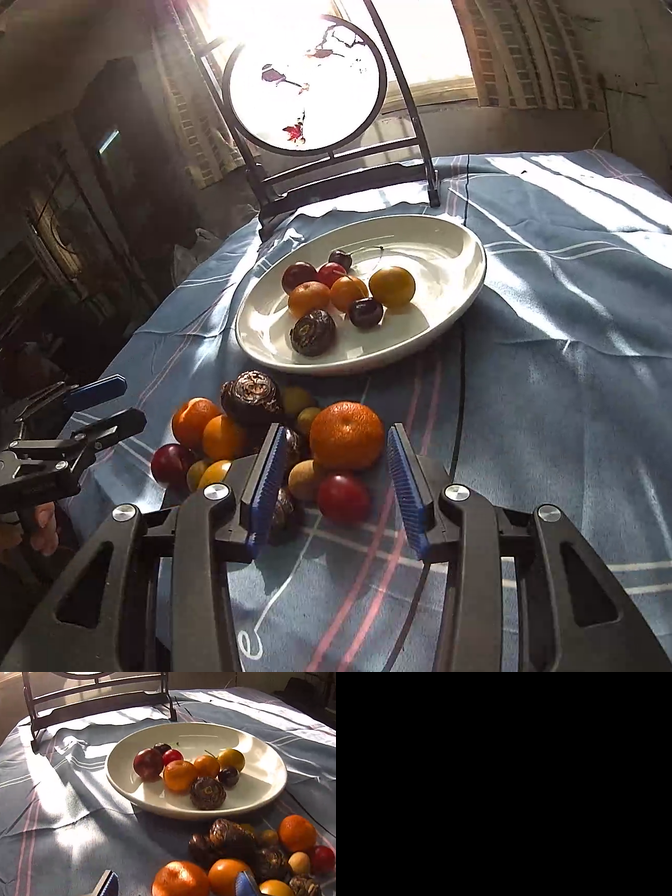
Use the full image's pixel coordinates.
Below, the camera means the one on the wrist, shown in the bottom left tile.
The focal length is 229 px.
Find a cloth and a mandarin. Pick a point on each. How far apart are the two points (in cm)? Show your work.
Cloth: pixel (31, 834), depth ~ 24.2 cm
Mandarin: pixel (179, 776), depth ~ 27.5 cm
Gap across the image ~ 19.8 cm
Depth gap = 27.5 - 24.2 = 3.3 cm
Distance = sqrt(gap across the image**2 + depth gap**2) = sqrt(19.8**2 + 3.3**2) = 20.1 cm
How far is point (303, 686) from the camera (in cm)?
108.3
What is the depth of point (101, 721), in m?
0.521
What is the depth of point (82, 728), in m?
0.483
